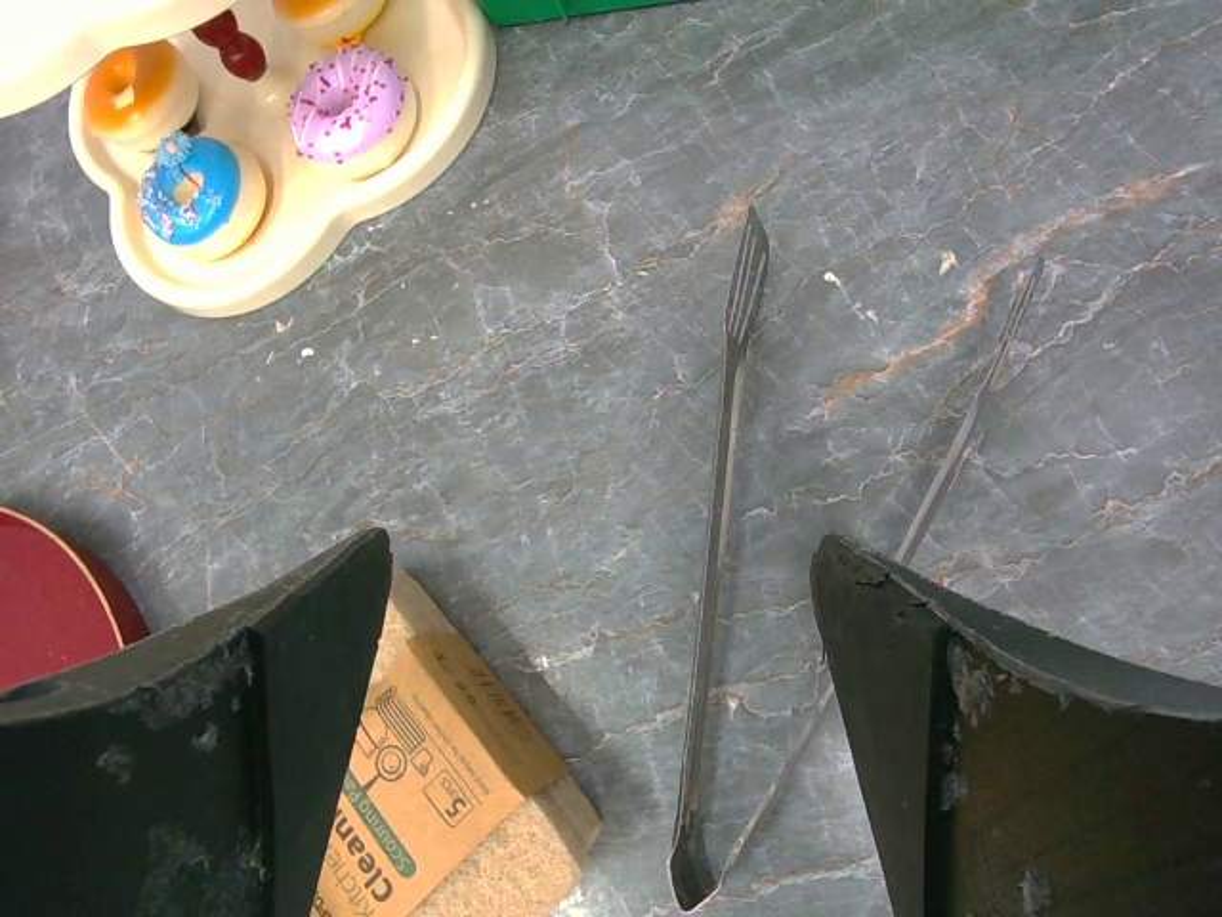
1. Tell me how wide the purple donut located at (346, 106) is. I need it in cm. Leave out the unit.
6.5
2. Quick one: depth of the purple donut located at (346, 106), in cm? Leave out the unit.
38.3
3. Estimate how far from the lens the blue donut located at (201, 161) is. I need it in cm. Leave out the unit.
39.7
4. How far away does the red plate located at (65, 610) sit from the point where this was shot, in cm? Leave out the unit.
39.8
